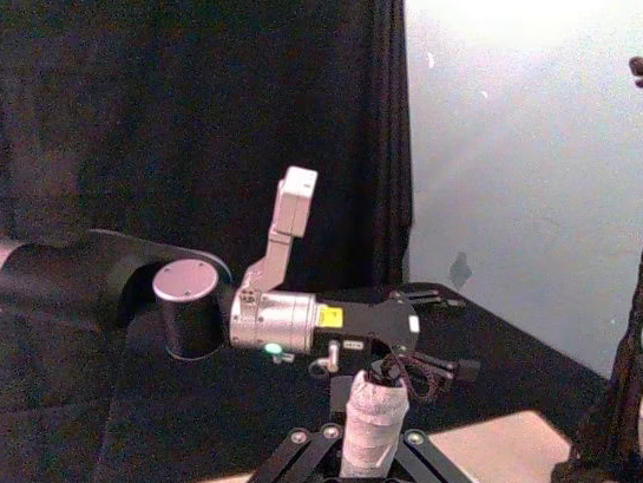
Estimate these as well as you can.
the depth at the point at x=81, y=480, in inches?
38.2 in
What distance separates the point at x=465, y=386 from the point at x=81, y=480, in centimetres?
84.3 cm
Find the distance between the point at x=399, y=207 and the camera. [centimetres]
106.2 cm
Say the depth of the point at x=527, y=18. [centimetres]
67.4 cm
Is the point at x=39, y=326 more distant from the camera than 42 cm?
Yes
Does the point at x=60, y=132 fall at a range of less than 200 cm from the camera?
Yes
